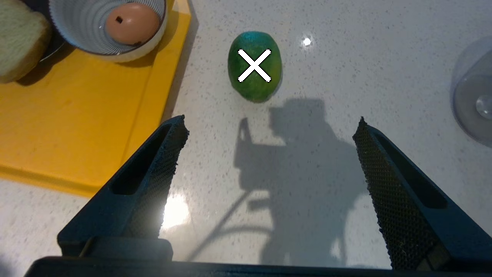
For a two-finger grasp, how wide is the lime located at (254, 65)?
Somewhere near 62 mm.
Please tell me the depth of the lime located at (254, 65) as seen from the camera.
Looks like 273 mm.
